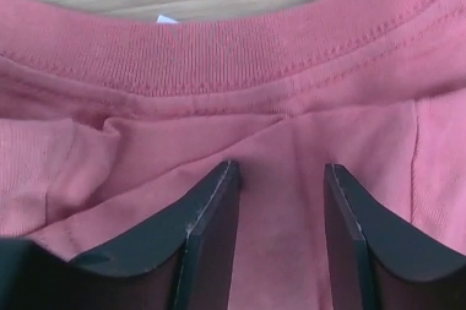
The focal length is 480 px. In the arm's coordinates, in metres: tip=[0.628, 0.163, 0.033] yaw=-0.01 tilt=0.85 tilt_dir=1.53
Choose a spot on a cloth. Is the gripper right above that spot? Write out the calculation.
Cloth: at (49, 125)
Where the gripper would land: (278, 172)
Gap right in the image ≈ -0.062 m
Gap up in the image ≈ 0.015 m
Image right, in the arm's axes = (cos(yaw), sin(yaw)) = (cos(-0.01), sin(-0.01)) = (1.000, -0.010)
Image up, in the arm's axes = (-sin(yaw), cos(yaw)) = (0.010, 1.000)
Move = gap right · image right + gap up · image up = -0.062 · (1.000, -0.010) + 0.015 · (0.010, 1.000) = (-0.062, 0.016) m
Goal = tip + move = (0.628, 0.163) + (-0.062, 0.016) = (0.566, 0.179) m
Distance to move = √((-0.062)² + 0.016²) = 0.064 m
Lined up (within 0.02 m)? 0.064 ≥ 0.02, so no
